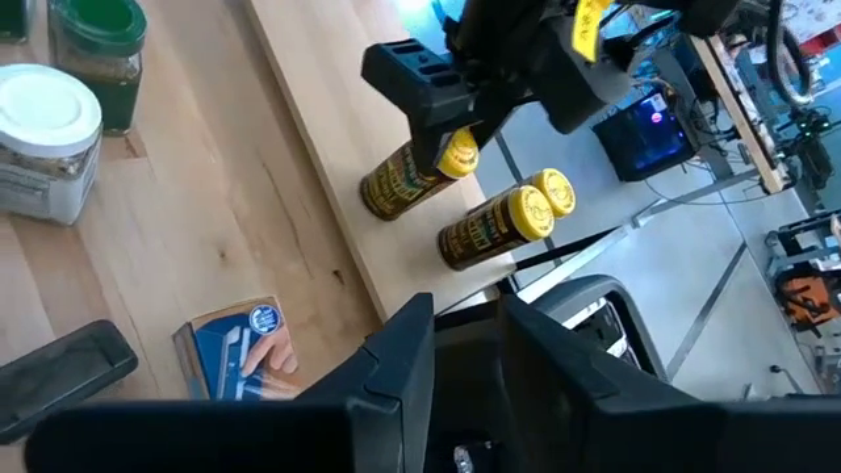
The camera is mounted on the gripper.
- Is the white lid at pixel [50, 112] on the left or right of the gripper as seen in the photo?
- Left.
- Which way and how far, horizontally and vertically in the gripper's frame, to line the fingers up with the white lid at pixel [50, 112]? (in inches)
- Left: 7.7 inches; up: 1.6 inches.
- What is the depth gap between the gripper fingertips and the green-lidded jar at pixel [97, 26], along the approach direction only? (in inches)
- ~6.4 inches.
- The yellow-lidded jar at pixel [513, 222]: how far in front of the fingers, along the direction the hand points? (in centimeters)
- ~24.7 centimeters.
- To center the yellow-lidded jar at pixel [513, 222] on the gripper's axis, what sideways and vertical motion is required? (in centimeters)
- Right: 6.2 centimeters; down: 5.9 centimeters.
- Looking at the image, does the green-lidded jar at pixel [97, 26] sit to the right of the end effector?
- No.
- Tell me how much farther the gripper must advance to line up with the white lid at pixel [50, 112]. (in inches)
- ~4.7 inches.
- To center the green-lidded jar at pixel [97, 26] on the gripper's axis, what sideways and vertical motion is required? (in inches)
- Left: 7.6 inches; up: 3.3 inches.
